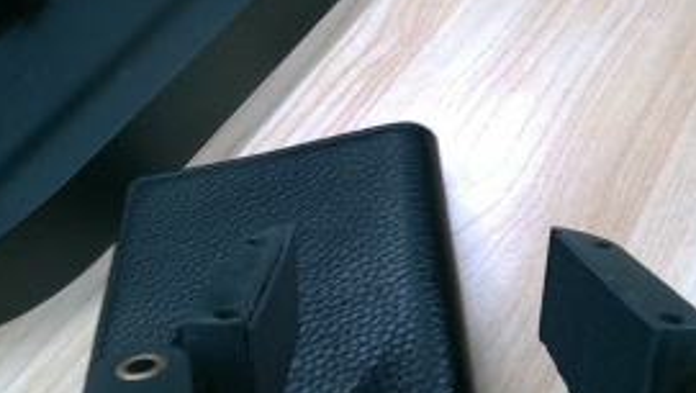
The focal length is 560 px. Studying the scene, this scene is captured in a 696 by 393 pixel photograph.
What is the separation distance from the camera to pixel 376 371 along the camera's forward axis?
0.122 metres

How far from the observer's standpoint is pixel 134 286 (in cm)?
15.1

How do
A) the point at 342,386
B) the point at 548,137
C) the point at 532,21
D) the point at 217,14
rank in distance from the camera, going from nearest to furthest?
the point at 342,386, the point at 548,137, the point at 532,21, the point at 217,14

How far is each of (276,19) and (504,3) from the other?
8.5cm

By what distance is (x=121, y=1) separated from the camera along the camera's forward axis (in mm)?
270

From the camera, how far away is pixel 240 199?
0.531 feet

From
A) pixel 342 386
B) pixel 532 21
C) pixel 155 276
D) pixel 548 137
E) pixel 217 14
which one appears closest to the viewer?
pixel 342 386

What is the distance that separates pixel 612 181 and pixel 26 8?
270mm

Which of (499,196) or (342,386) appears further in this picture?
(499,196)

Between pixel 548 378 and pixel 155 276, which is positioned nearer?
pixel 548 378

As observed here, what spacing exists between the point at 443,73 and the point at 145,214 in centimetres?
11.0

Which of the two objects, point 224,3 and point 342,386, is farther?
point 224,3

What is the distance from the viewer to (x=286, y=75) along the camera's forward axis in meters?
0.216

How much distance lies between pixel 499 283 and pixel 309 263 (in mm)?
52

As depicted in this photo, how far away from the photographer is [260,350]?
7.5 cm

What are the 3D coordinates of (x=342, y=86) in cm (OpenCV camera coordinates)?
(-0.2, -4.0, 20.6)

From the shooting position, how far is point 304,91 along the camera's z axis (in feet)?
0.685

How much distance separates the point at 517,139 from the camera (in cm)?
17.5

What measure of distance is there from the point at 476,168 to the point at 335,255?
5.8 cm

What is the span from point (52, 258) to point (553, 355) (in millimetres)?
148

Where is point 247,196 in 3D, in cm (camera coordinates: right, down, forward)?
(-2.9, 0.0, 16.1)

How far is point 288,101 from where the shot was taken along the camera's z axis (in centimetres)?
20.7

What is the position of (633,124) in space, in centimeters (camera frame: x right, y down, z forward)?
(8.7, -2.2, 16.9)
